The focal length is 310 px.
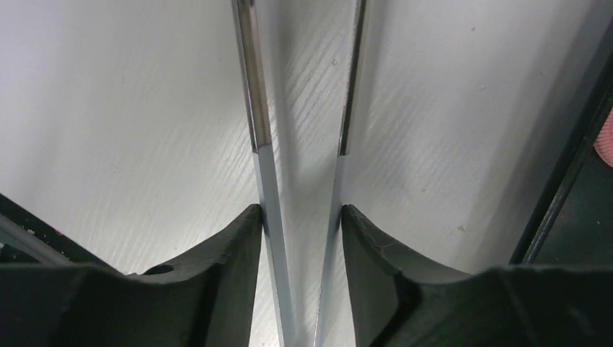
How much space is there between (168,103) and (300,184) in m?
0.085

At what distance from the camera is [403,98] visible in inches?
5.66

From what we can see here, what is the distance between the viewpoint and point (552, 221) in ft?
0.472

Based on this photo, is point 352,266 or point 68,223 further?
point 68,223

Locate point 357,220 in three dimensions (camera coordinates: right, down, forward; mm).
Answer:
(20, 17, 118)

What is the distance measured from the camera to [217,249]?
0.294ft

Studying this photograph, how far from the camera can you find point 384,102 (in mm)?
146

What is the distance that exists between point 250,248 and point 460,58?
0.390 feet

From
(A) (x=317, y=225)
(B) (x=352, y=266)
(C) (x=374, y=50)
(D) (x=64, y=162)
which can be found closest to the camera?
(B) (x=352, y=266)

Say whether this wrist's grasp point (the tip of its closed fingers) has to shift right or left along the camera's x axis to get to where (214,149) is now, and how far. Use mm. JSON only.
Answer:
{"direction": "left", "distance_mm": 48}

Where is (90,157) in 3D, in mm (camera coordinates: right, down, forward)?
(-131, -11, 190)

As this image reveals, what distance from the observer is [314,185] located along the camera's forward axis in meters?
0.164

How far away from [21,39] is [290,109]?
163 mm

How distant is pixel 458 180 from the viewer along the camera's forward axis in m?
0.149

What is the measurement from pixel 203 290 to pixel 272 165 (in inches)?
4.15

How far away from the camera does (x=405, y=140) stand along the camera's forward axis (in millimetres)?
149

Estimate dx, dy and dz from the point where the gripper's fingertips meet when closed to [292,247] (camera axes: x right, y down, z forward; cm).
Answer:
(-0.5, 2.4, 2.7)

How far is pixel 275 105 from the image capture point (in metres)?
0.157

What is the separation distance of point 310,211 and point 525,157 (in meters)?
0.104

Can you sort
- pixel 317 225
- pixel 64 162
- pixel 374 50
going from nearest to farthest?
1. pixel 374 50
2. pixel 317 225
3. pixel 64 162

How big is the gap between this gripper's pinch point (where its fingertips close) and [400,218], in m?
0.052

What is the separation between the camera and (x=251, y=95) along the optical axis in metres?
0.157

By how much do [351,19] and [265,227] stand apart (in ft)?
0.370

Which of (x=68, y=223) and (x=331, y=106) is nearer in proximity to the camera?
(x=331, y=106)

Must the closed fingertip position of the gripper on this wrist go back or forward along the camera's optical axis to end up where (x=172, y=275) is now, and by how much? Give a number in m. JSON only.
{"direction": "back", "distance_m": 0.083}

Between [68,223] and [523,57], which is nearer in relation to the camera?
[523,57]

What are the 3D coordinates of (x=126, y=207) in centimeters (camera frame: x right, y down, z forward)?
(-11.2, 2.1, 19.5)
